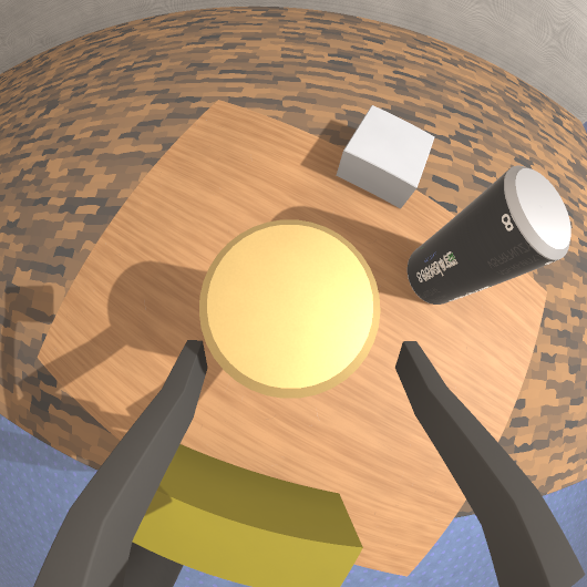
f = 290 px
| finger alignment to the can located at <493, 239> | right 97 millimetres, up 48 millimetres |
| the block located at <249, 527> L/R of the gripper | left |
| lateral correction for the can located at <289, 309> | left 7 millimetres |
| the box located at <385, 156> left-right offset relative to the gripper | right 75 millimetres |
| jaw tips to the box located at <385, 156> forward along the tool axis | 144 millimetres |
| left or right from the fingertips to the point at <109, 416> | left |
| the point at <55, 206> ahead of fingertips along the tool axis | 170 millimetres |
